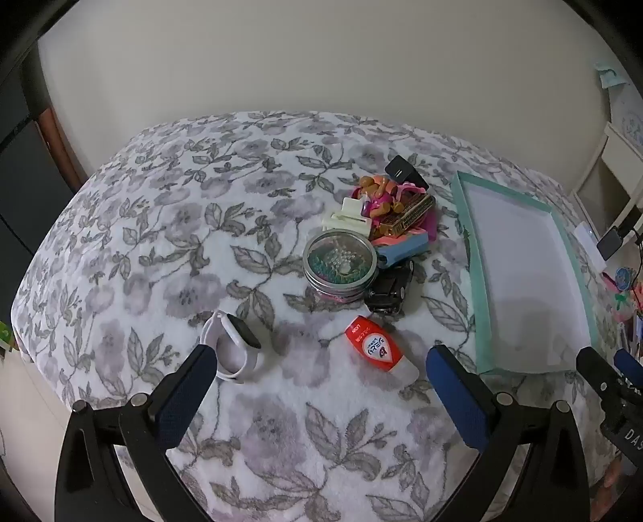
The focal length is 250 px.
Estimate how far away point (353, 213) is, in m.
0.274
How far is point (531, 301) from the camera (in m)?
0.231
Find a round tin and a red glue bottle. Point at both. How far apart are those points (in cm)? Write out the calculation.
Round tin: pixel (340, 259), depth ~ 23.1 cm
Red glue bottle: pixel (365, 334), depth ~ 20.1 cm
Gap in the image plane ~ 6.6 cm
Depth gap = 23.1 - 20.1 = 3.0 cm
Straight-line distance = sqrt(gap in the image plane**2 + depth gap**2) = sqrt(6.6**2 + 3.0**2) = 7.2 cm
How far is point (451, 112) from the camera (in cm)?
41.1
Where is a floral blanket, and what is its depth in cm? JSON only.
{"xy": [199, 218], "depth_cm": 30.1}
